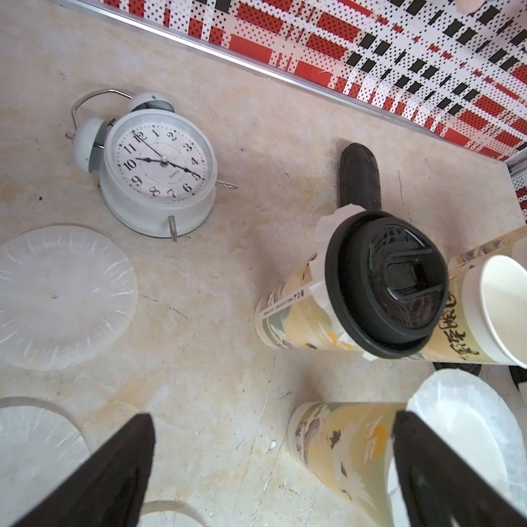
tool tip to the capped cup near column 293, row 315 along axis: 5.0 in
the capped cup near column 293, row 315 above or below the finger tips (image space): above
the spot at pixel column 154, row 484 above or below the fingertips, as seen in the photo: below
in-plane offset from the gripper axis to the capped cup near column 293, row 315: right: 0.6 in, down: 2.1 in
